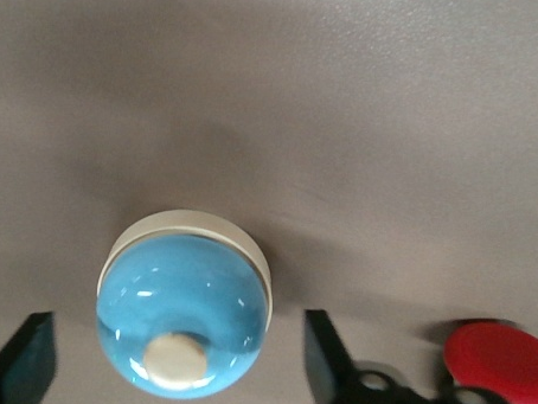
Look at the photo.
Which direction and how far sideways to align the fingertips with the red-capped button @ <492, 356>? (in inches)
4.3in to the right
